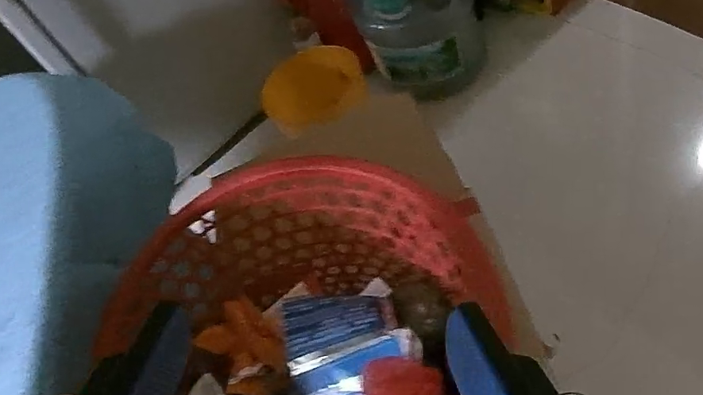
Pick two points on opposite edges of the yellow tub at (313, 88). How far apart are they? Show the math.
Actual size: about 19.6 cm
Edge pixels: (267, 116), (358, 59)
Size in the image = sqrt((358 - 267)^2 + (116 - 59)^2) = 107 px
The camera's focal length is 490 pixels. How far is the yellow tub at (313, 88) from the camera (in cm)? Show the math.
Distance = focal length * actual size / size in the image = 490 * 19.6 / 107 = 89.8 cm
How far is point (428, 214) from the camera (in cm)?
24.7
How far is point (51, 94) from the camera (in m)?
0.418
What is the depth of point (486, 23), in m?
1.083
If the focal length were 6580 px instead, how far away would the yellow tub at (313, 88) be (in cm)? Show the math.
Distance = focal length * actual size / size in the image = 6580 * 19.6 / 107 = 1205.3 cm
